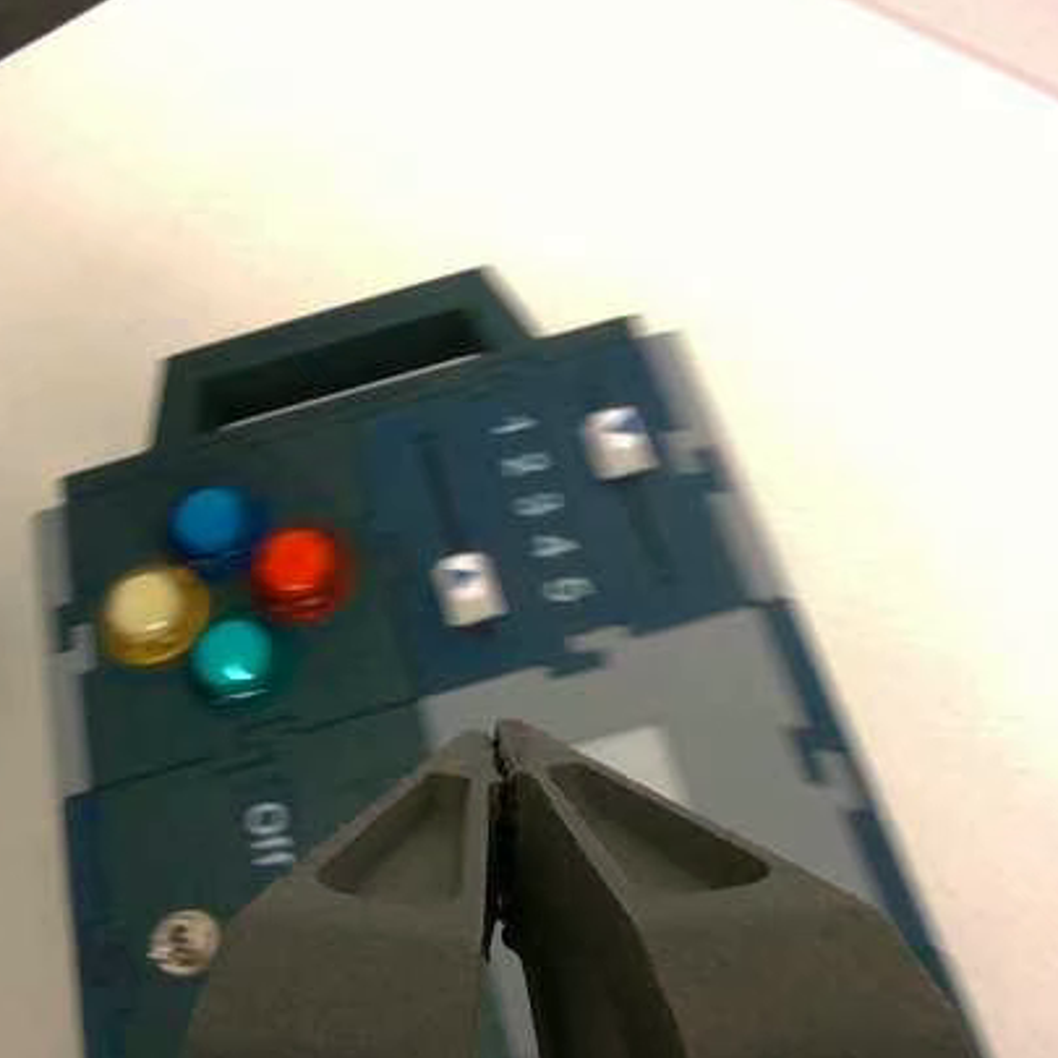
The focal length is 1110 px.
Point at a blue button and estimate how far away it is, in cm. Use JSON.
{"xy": [220, 515], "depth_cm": 34.3}
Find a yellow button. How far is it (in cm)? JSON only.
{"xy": [158, 596], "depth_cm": 33.3}
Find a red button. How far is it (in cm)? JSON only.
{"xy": [296, 557], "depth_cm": 33.2}
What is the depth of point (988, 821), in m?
0.361
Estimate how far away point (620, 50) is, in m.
0.535
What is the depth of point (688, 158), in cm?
50.0
